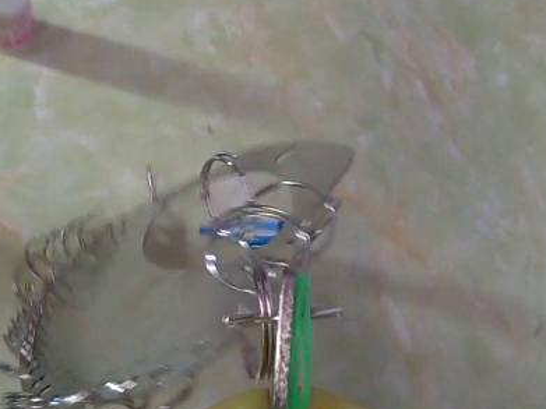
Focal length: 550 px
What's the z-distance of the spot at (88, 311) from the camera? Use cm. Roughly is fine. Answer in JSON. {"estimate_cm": 24}
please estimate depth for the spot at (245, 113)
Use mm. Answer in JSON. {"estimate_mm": 312}
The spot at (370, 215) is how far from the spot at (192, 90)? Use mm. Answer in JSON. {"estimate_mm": 124}
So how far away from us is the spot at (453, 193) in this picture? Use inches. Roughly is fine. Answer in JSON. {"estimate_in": 13}
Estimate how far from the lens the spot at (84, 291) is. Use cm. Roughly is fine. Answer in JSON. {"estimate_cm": 25}
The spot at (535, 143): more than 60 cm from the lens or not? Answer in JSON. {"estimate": false}
